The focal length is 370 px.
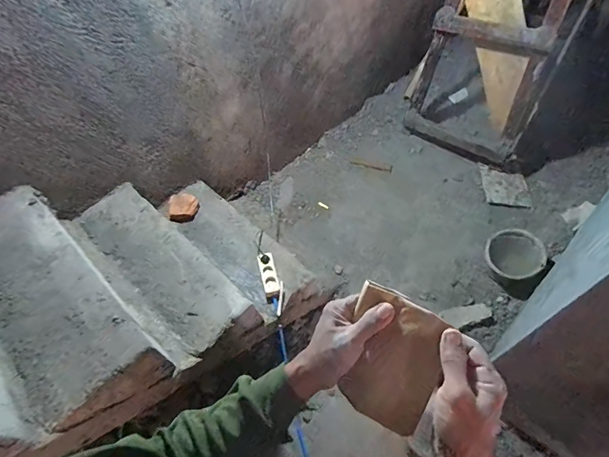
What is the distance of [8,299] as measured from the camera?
3.034 ft

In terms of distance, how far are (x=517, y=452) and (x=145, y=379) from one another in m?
1.23

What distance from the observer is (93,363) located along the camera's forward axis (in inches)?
31.81

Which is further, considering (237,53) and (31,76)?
(237,53)

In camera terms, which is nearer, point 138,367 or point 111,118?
point 138,367

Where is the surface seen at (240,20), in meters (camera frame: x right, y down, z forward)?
(-0.237, -0.766, 1.373)

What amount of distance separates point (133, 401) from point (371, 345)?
73.2cm

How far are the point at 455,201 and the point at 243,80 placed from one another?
1.22 m

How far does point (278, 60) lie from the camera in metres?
1.67

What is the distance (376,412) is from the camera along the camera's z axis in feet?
1.33

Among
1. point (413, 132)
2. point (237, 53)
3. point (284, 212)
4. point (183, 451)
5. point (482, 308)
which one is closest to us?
point (183, 451)

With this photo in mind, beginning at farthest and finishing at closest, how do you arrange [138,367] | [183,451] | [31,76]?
[31,76] > [138,367] > [183,451]

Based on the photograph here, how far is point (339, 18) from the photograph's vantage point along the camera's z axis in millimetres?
1833

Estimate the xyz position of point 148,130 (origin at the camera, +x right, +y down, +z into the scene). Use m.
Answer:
(-0.564, -0.353, 1.345)

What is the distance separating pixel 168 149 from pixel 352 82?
1236 mm

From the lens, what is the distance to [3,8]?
844 millimetres

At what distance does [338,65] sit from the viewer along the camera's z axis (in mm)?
2045

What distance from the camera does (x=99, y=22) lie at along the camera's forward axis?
1.03 m

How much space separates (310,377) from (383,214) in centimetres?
163.2

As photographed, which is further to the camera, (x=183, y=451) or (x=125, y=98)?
(x=125, y=98)

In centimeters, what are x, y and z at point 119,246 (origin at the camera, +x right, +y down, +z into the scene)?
(-61.0, 5.8, 122.8)

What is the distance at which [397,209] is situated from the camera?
198.6 centimetres

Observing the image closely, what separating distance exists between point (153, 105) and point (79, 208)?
0.45 meters
